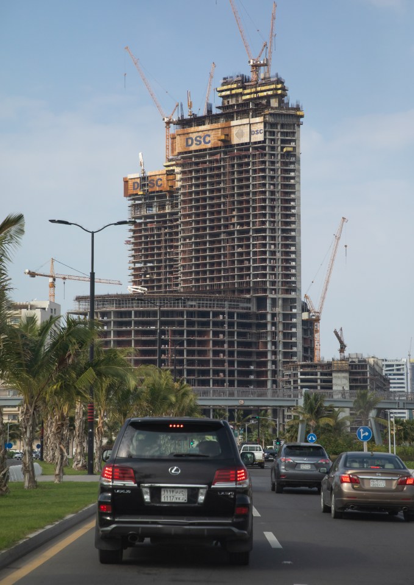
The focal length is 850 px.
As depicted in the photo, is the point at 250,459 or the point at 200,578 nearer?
the point at 200,578

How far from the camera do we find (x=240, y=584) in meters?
8.87

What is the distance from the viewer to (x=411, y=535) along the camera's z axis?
14.4m

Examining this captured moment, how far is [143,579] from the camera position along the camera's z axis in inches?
356

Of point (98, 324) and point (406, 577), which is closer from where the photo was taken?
point (406, 577)

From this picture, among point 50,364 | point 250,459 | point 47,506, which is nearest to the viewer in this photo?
point 250,459

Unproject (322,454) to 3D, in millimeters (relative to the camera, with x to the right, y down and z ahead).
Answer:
(3688, 5180, 27109)

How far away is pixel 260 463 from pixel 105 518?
5053cm

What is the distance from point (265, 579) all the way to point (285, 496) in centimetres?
1649

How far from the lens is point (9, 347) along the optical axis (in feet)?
77.0

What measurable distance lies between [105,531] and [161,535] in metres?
0.67

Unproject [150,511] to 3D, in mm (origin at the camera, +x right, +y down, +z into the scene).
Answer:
(-637, 2462, 9516)

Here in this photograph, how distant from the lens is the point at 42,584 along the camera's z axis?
8.52 m

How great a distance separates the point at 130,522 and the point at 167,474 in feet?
2.22

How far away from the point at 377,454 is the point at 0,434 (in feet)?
33.8

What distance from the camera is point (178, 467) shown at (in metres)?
9.57

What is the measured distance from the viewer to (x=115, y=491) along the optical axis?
9.56m

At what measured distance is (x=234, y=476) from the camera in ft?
31.6

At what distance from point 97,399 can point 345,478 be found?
1049 inches

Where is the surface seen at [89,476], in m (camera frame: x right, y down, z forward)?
(-4.83, 7.59, 34.97)

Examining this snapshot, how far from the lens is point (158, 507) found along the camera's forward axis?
9492 mm

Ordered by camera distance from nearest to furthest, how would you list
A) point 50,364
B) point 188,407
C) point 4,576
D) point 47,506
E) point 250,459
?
point 4,576 → point 250,459 → point 47,506 → point 50,364 → point 188,407
